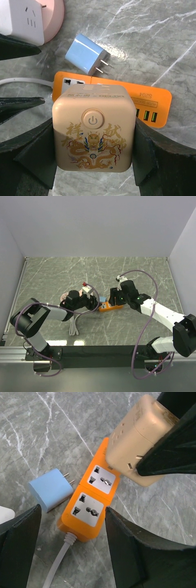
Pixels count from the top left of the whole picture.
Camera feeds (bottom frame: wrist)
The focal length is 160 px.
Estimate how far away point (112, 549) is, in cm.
12.0
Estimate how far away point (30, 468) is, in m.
0.230
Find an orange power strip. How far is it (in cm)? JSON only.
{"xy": [91, 499], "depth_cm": 20.3}
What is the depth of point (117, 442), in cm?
14.4
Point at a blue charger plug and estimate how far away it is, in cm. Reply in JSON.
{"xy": [49, 489], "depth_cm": 19.6}
